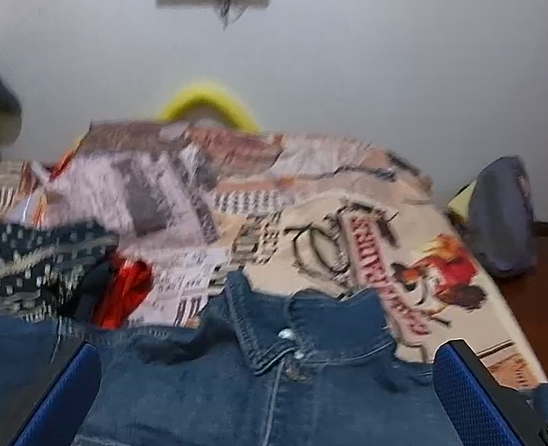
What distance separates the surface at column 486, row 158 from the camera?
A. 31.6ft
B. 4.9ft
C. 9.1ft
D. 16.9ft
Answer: B. 4.9ft
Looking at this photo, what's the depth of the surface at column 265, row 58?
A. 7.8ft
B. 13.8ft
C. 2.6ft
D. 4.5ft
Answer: D. 4.5ft
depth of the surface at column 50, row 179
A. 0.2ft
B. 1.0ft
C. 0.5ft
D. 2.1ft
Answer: D. 2.1ft
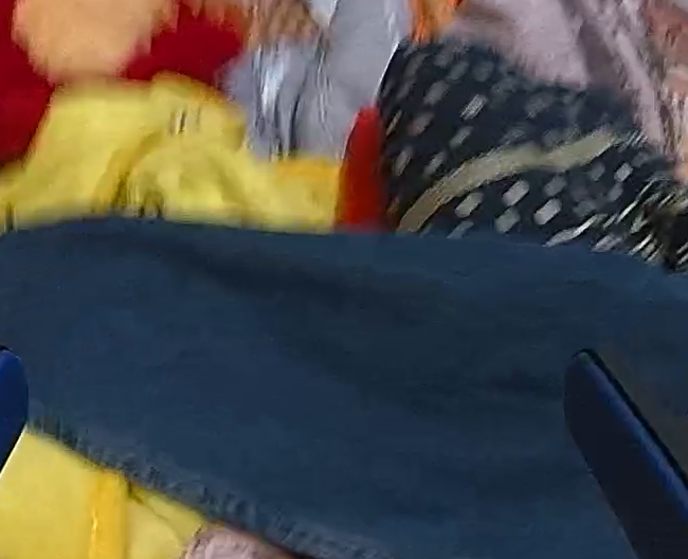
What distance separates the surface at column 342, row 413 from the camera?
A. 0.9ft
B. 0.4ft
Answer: A. 0.9ft
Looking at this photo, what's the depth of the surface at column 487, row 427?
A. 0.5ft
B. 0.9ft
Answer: B. 0.9ft
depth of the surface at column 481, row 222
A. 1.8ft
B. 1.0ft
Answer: B. 1.0ft
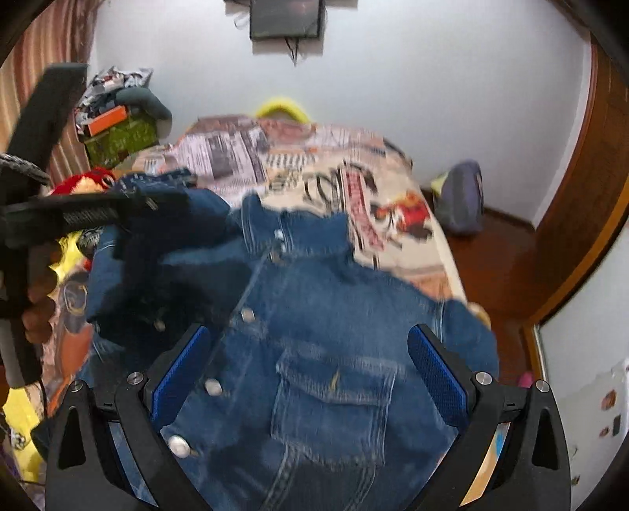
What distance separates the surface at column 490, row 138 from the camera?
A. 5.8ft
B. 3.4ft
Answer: B. 3.4ft
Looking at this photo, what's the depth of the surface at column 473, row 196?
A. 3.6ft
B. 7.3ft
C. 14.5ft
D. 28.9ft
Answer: A. 3.6ft
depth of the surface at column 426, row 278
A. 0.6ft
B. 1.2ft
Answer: B. 1.2ft
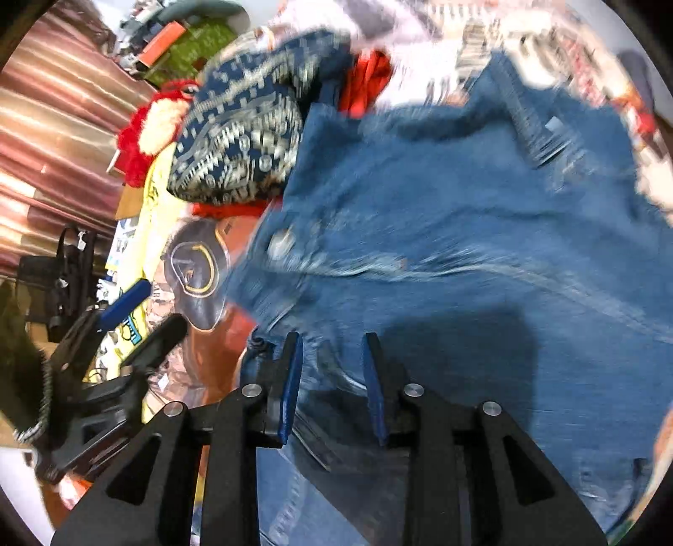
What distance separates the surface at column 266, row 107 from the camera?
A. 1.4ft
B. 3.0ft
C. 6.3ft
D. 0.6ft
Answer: D. 0.6ft
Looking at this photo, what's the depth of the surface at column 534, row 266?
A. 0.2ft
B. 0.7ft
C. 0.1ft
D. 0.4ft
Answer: D. 0.4ft
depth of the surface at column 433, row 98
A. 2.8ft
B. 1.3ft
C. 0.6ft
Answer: C. 0.6ft
